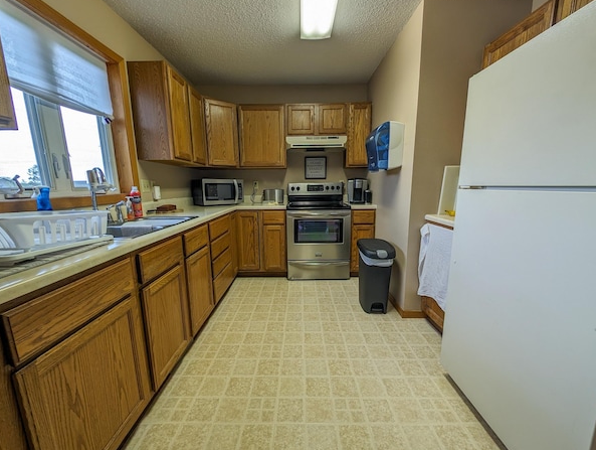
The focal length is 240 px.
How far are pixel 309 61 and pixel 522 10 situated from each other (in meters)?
1.74

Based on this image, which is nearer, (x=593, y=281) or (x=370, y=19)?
(x=593, y=281)

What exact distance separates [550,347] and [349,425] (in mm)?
870

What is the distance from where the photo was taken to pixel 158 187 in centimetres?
228

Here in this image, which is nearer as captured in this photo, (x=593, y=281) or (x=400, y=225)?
(x=593, y=281)

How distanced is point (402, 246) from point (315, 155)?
1874 millimetres

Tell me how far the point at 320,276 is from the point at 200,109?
2.37m

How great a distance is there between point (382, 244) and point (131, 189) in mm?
2188

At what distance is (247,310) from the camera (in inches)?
86.0

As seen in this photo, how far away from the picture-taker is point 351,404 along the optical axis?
123cm

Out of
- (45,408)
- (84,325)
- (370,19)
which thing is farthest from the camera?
(370,19)

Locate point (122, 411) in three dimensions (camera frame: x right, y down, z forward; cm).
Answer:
(-73, 77, 98)

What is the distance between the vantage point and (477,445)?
1.03m

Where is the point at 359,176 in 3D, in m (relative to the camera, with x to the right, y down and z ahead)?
(0.87, -0.68, 3.41)

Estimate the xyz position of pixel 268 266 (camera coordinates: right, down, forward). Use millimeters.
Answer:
(-362, 516, 2960)

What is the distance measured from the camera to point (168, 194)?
2577mm

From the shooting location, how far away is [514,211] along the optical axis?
920mm

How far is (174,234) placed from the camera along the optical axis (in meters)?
1.42

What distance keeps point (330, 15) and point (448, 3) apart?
0.83 m

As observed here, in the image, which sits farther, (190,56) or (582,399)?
(190,56)

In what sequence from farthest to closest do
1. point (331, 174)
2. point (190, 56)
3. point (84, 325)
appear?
point (331, 174)
point (190, 56)
point (84, 325)

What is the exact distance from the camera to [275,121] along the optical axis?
3.04m

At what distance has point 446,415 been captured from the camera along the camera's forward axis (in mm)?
1161
